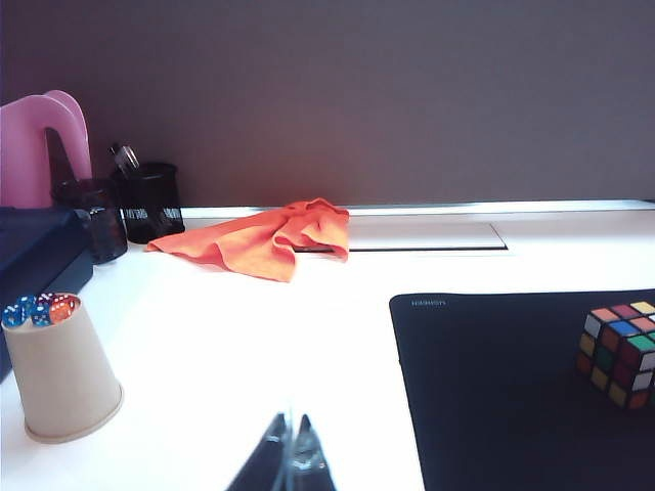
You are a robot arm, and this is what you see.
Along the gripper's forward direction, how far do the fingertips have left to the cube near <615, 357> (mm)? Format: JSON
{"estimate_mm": 210}

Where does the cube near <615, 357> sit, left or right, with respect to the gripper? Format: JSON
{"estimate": "right"}

